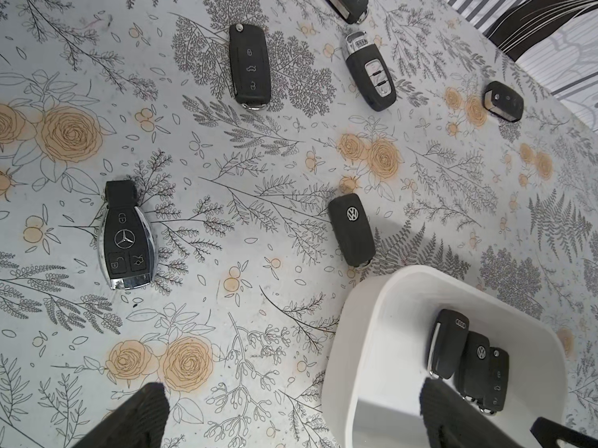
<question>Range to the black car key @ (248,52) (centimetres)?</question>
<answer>23.2 centimetres</answer>
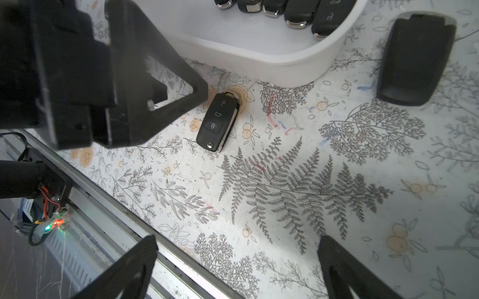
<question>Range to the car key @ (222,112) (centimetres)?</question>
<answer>19.0 centimetres</answer>
